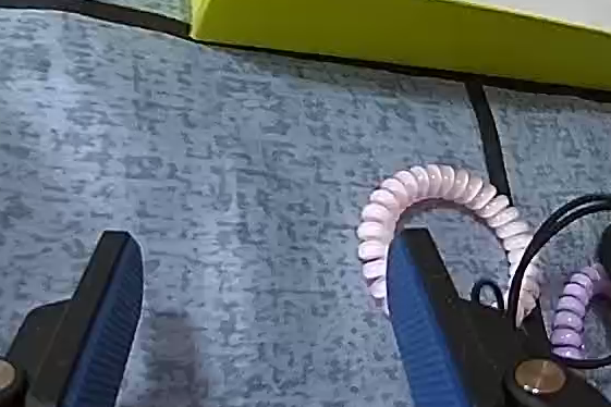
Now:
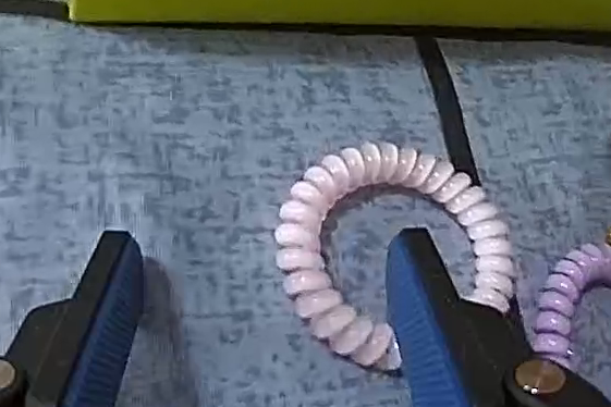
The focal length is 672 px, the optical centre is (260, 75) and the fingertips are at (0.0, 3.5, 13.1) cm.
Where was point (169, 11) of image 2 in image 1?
[275, 40]
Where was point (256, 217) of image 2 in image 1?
[342, 216]
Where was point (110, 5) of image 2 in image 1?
[228, 30]
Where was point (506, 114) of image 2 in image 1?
[536, 153]
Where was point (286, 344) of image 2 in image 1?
[363, 320]
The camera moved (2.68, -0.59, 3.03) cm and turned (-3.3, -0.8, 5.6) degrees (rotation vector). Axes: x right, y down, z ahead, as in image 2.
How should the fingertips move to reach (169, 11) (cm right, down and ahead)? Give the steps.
Match in image 1: (275, 40)
Lens distortion: small
Without the rotation = (275, 40) rotated by (3.3, 0.8, -5.6) degrees = (279, -1)
Parallax in x = 279 - 169 = 110 px
Pixels from centre = 279 - 260 = 19 px
Depth = (focal length * move right - pixels from centre * move ahead) / parallax = (672 * 2.68 - 19 * 3.03) / 110 = (1800.96 - 57.57) / 110 = 1743.39 / 110 = 15.8 cm
Right of the camera = (x - centre x) * depth / focal length = (169 - 260) * 15.8 / 672 = -2.1 cm
Down from the camera = (y - centre y) * depth / focal length = (11 - 75) * 15.8 / 672 = -1.5 cm
From the fingertips = (right, down, depth) - fingertips = (-2.1, -1.5, 15.8) - (0.0, 3.5, 13.1) = (-2.1, -5.0, 2.7) cm
If I closed now, would that point be between the fingertips? no
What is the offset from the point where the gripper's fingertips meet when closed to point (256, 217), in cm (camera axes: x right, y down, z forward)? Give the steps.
Match in image 1: (342, 216)
Lens distortion: small
Without the rotation = (342, 216) rotated by (3.3, 0.8, -5.6) degrees = (362, 167)
Parallax in x = 362 - 256 = 106 px
Pixels from centre = 362 - 260 = 102 px
Depth = (focal length * move right - pixels from centre * move ahead) / parallax = (672 * 2.68 - 102 * 3.03) / 106 = (1800.96 - 309.06) / 106 = 1491.9 / 106 = 14.1 cm
Right of the camera = (x - centre x) * depth / focal length = (256 - 260) * 14.1 / 672 = -0.1 cm
Down from the camera = (y - centre y) * depth / focal length = (217 - 75) * 14.1 / 672 = 3.0 cm
From the fingertips = (right, down, depth) - fingertips = (-0.1, 3.0, 14.1) - (0.0, 3.5, 13.1) = (-0.1, -0.5, 1.0) cm
If I closed now, would that point be between the fingertips? maybe
